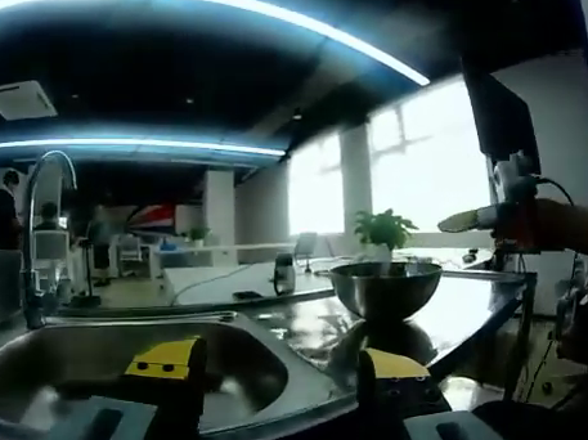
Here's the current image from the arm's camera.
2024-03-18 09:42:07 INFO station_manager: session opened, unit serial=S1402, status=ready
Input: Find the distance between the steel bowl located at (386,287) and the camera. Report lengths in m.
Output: 0.37
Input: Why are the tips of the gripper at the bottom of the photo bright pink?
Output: The gripper tips are not pink; they are yellow.
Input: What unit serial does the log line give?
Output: S1402
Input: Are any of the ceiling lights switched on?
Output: Yes, the long ceiling lights are glowing.
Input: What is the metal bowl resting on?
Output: The shiny metal counter.
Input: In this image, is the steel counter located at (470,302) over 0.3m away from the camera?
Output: yes
